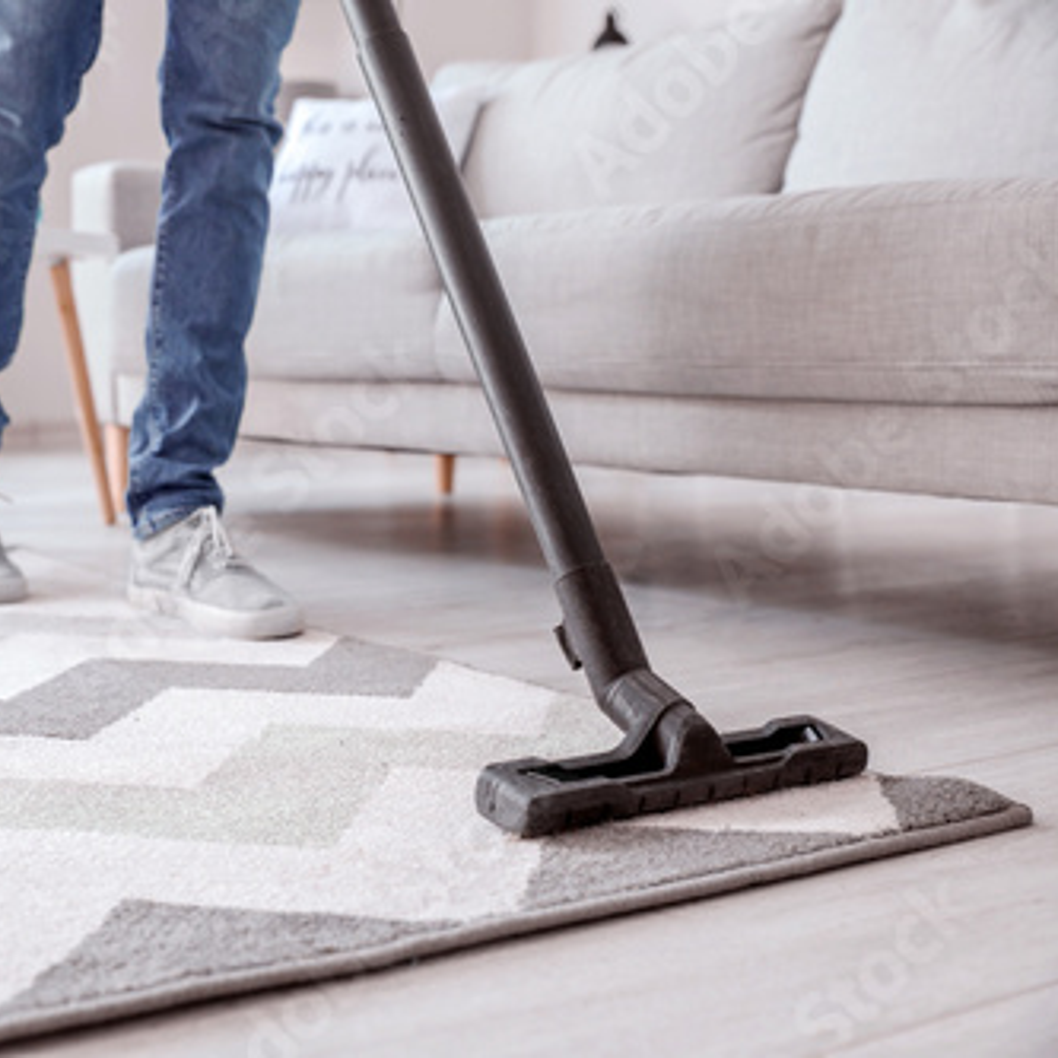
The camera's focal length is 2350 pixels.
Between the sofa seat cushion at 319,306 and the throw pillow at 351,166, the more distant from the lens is the throw pillow.
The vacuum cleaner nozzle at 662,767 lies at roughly 1.8 metres from the camera.
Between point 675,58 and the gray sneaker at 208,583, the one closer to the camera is the gray sneaker at 208,583.
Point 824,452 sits 2.3 metres from the camera.
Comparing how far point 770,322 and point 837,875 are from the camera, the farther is point 770,322.
